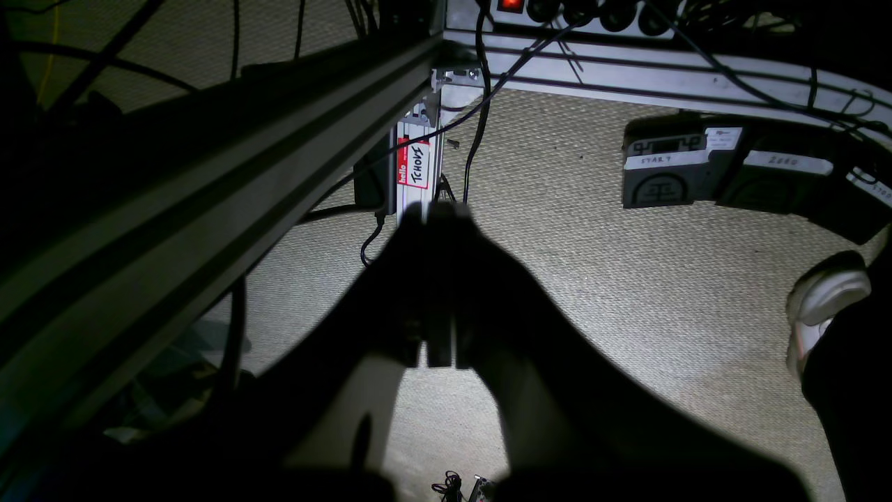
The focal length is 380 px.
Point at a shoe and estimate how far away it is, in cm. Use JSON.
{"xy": [826, 293], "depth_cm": 55.9}
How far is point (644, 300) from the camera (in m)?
0.69
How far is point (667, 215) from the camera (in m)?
0.58
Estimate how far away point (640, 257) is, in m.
0.64
